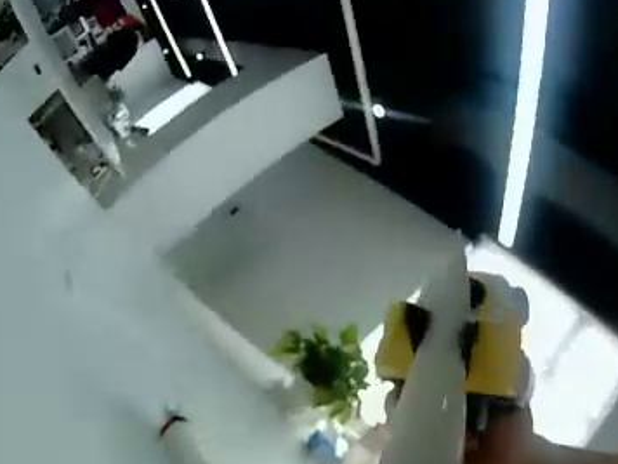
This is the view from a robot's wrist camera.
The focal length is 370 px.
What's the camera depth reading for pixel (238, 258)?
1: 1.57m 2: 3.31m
2
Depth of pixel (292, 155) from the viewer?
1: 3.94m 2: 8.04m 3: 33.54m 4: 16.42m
1
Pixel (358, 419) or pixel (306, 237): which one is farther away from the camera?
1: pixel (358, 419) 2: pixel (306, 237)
2
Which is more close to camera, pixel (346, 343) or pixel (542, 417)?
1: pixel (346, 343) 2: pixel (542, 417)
1
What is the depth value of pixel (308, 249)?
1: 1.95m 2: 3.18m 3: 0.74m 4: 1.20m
2
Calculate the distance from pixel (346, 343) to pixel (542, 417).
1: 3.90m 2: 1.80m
2
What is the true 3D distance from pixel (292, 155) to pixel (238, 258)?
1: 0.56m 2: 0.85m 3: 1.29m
3
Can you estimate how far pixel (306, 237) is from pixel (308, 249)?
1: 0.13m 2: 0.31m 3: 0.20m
1
